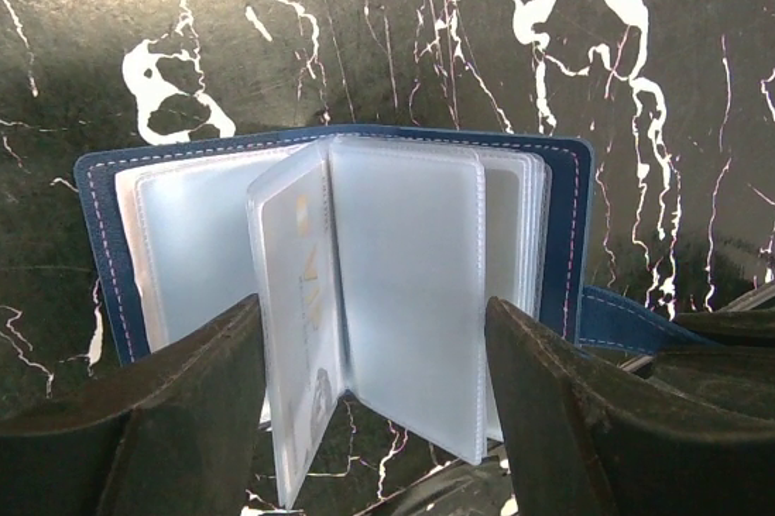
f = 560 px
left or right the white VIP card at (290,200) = left
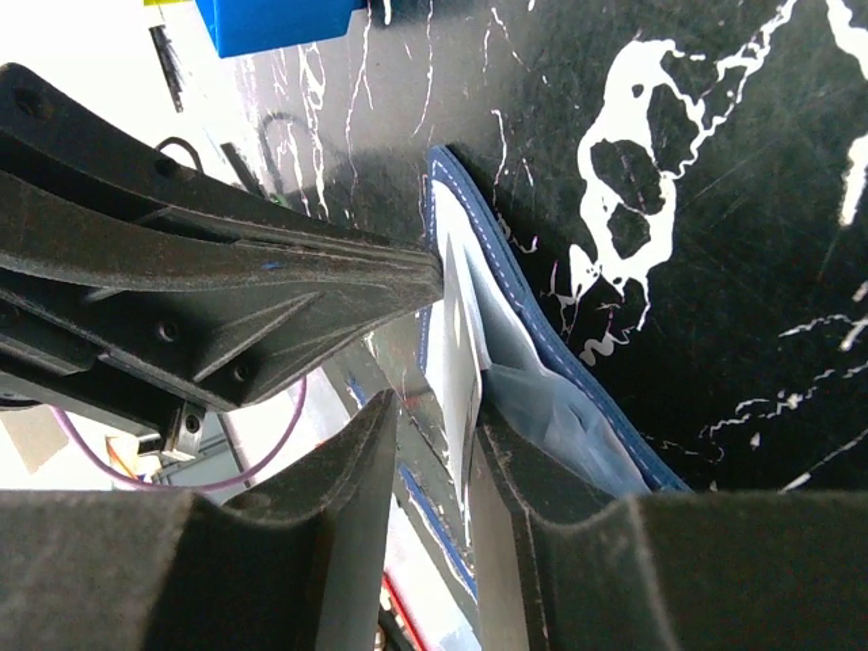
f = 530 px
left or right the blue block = left
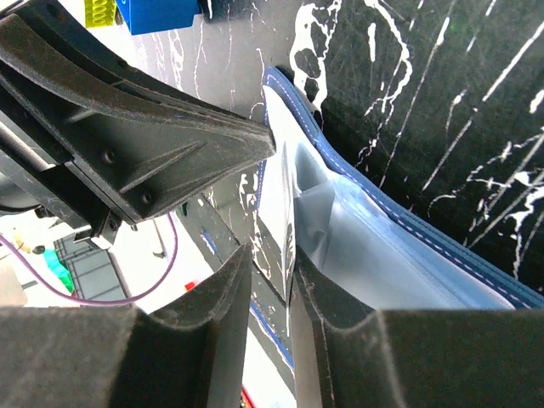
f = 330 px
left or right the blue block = left
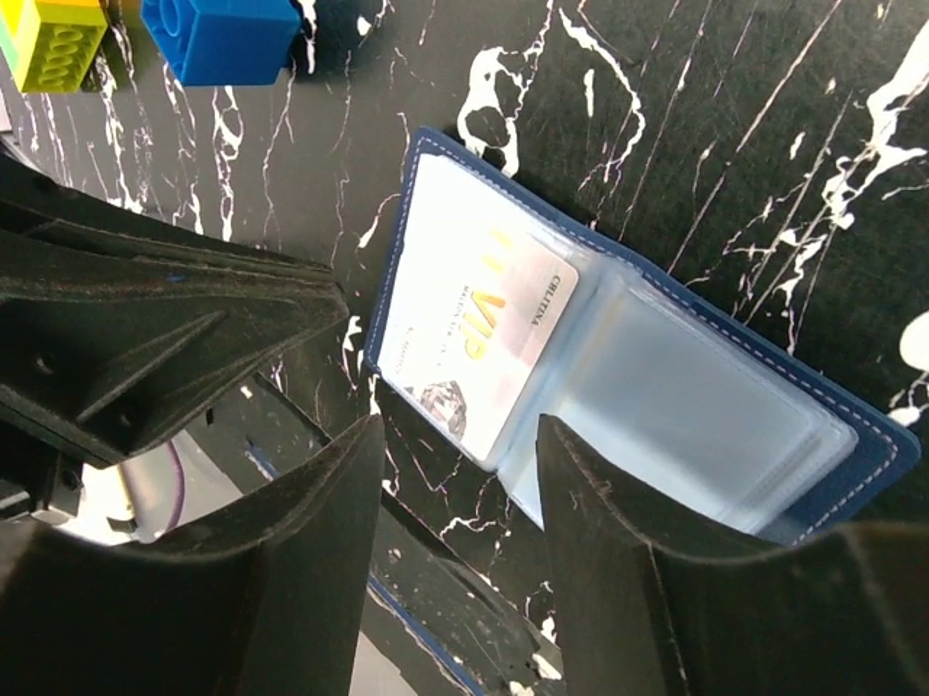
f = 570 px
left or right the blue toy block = left
